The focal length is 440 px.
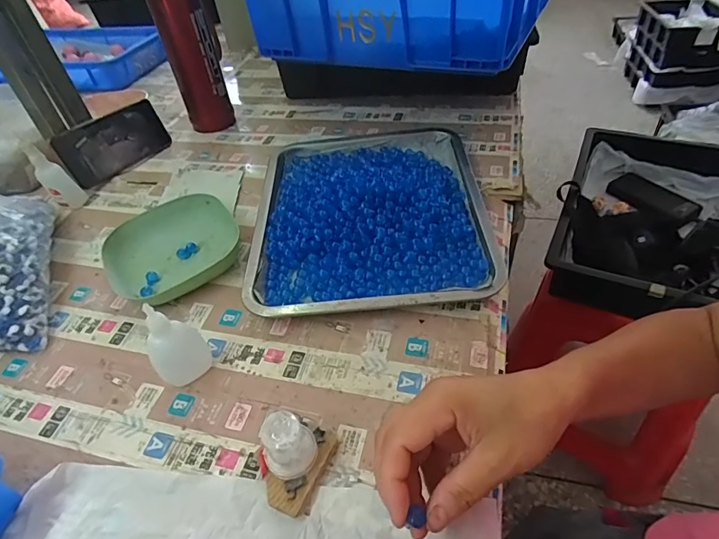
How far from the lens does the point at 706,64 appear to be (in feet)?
5.669

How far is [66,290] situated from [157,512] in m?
0.299

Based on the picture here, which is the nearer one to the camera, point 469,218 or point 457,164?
point 469,218

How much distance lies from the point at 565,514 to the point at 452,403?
231 mm

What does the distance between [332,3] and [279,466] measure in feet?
1.869

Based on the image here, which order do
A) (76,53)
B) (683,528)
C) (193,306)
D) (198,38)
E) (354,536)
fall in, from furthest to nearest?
1. (76,53)
2. (198,38)
3. (193,306)
4. (683,528)
5. (354,536)

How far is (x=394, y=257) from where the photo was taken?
45.8cm

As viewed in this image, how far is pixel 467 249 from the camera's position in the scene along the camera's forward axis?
18.04 inches

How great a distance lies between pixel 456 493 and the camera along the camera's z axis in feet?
0.842

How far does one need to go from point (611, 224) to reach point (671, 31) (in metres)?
1.368

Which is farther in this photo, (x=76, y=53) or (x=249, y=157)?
(x=76, y=53)

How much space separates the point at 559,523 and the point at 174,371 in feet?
1.187

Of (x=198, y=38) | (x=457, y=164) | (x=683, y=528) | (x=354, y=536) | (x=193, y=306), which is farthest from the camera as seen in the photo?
(x=198, y=38)

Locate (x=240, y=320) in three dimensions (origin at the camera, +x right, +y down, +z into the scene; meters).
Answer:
(-0.121, 0.052, 0.443)

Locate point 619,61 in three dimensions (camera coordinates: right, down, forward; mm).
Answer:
(1254, -1006, 2109)

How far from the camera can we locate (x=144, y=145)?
0.678m

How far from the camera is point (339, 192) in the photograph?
492 mm

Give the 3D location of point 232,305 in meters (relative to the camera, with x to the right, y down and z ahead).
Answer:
(-0.133, 0.037, 0.459)

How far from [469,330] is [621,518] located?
0.675 feet

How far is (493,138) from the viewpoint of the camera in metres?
0.625

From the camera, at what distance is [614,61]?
84.79 inches

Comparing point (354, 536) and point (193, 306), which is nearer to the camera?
point (354, 536)

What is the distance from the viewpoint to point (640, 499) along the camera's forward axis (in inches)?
35.92
